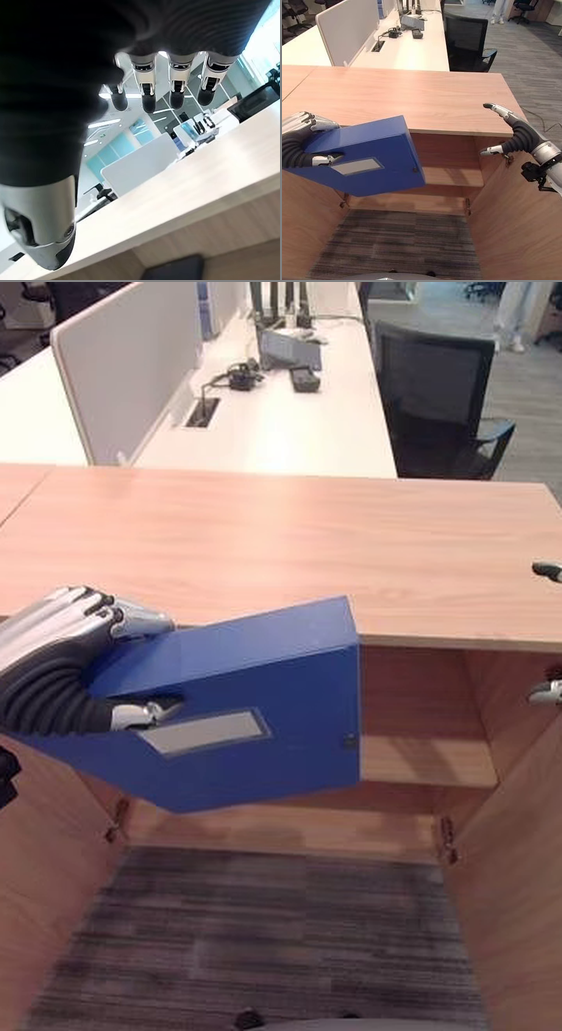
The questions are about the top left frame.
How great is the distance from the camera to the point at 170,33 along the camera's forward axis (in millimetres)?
79

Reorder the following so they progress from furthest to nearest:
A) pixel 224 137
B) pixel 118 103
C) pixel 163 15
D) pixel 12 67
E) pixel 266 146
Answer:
pixel 224 137 > pixel 266 146 > pixel 118 103 > pixel 163 15 > pixel 12 67

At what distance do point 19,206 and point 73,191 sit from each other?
0.029 meters

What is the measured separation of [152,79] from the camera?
6.29 inches

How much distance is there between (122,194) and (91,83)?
1.013 meters

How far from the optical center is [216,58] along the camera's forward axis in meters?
0.103

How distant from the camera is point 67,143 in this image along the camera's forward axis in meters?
0.069

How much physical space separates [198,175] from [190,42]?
276 millimetres

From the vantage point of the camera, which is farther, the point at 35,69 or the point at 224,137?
the point at 224,137

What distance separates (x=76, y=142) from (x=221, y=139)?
42.7 cm

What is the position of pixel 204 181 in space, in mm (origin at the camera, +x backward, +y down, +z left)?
(-288, 66, -101)

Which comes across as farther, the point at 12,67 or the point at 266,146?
the point at 266,146

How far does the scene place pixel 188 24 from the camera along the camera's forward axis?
7.4 centimetres

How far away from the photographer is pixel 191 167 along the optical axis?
395 millimetres

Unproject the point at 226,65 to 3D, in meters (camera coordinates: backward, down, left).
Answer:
(-0.114, -0.046, -0.053)

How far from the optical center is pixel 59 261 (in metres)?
0.110

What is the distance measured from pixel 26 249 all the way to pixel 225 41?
0.118m

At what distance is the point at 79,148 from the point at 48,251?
0.040 meters

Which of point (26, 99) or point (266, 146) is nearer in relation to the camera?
point (26, 99)

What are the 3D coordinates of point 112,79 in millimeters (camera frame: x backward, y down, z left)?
(-73, -24, 11)

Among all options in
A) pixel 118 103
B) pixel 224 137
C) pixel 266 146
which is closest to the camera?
pixel 118 103

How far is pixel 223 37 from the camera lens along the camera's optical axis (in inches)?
3.21

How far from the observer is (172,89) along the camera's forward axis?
0.174 metres
